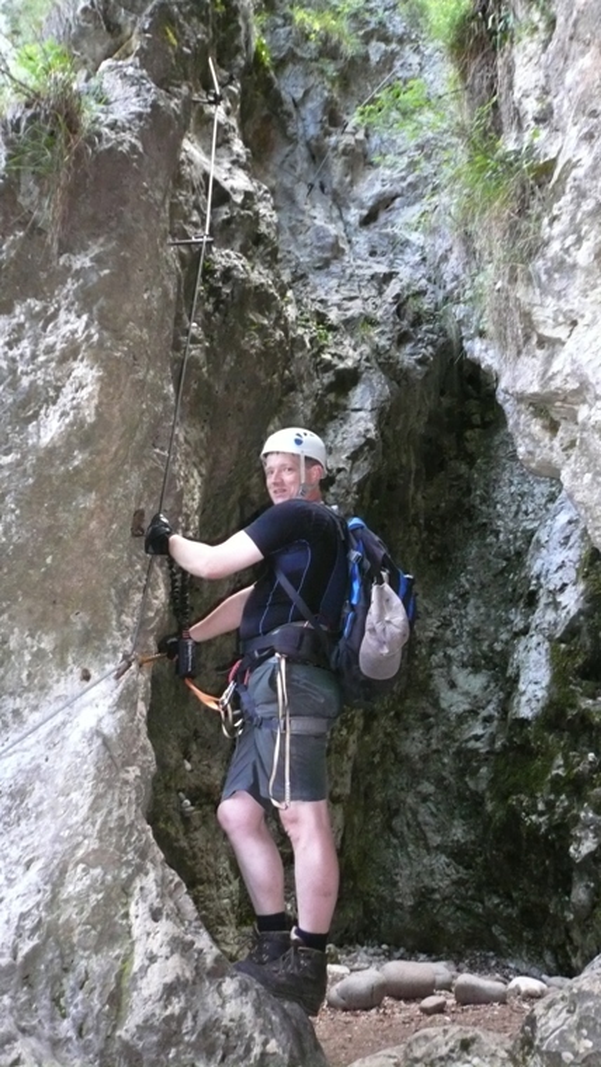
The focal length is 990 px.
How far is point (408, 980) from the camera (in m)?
5.742
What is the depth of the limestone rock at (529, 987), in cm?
593.8
